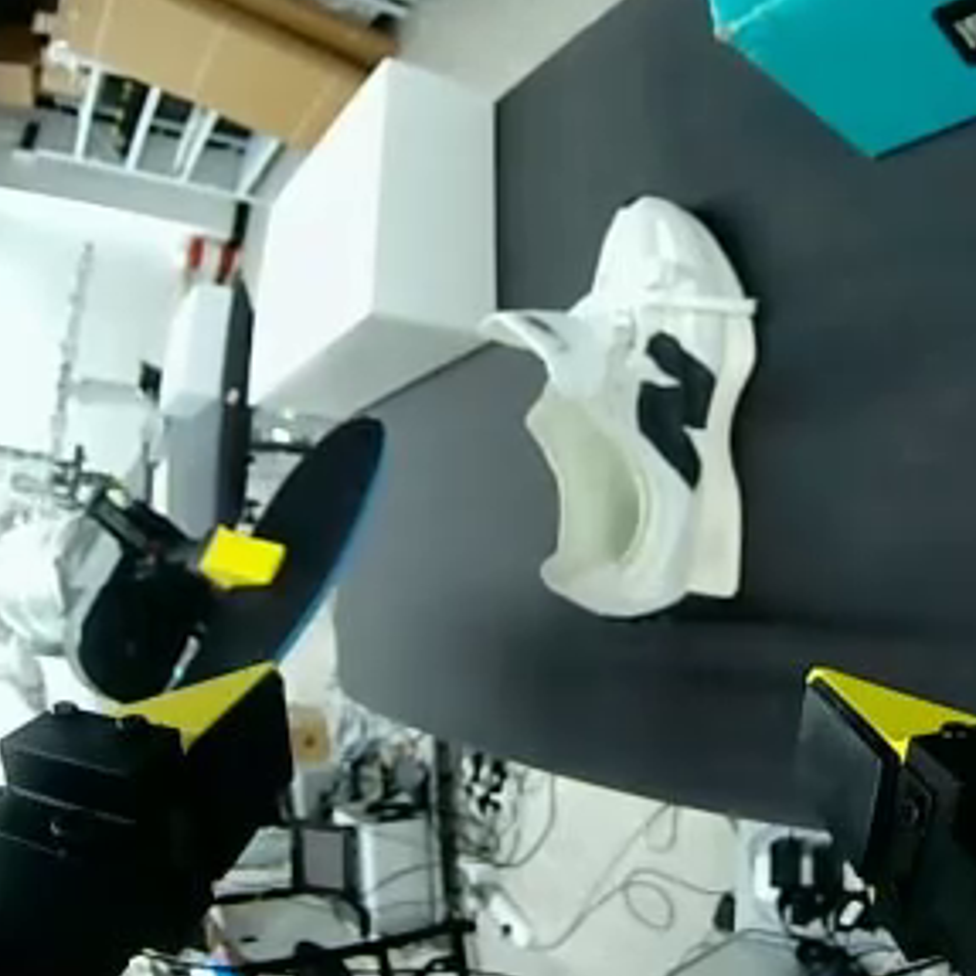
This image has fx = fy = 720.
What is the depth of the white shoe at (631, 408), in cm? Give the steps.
Real size ≈ 14.5 cm
Opposite edges: (532, 432), (748, 381)
Size in the image = √((748 − 532)² + (432 − 381)²) = 222 px
Distance = focal length × real size ÷ size in the image = 720 × 14.5 ÷ 222 = 47.0 cm
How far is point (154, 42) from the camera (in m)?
2.83
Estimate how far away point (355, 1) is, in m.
3.14
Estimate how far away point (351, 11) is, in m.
3.21
